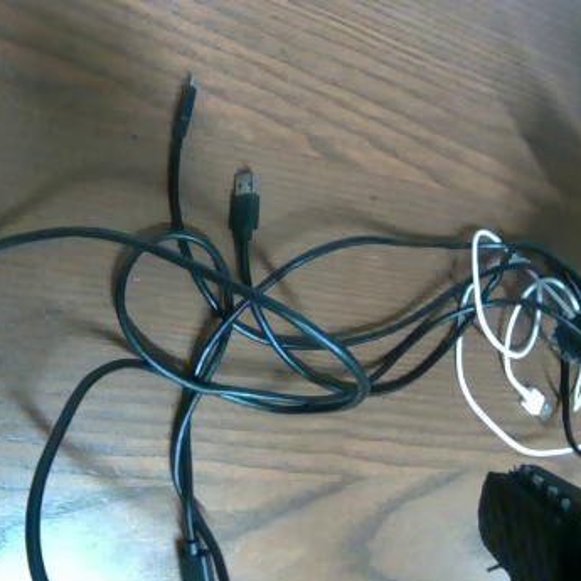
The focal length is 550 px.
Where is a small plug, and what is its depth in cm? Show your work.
Pixel: (246, 184)
Edges: (244, 169), (244, 241)
Span in pixels = 241 − 169 = 72 px
Physical span ≈ 4.0 cm
Distance = focal length × physical span / span in pixels = 550 × 4.0 / 72 = 30.6 cm
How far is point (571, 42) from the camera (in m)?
0.430
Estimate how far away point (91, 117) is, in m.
0.262
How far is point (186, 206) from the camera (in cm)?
27.9
